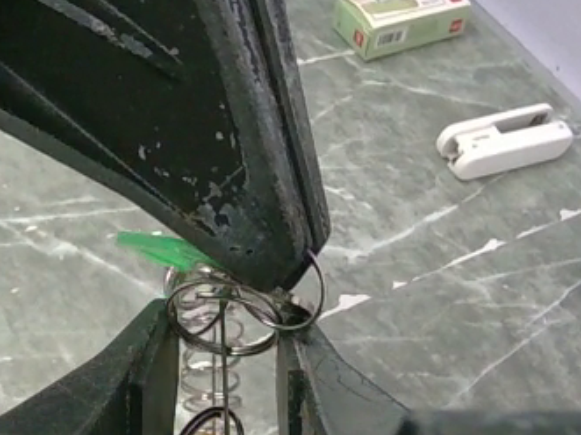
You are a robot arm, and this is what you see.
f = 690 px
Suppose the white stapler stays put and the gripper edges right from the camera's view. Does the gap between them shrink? yes
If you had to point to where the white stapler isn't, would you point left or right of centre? left
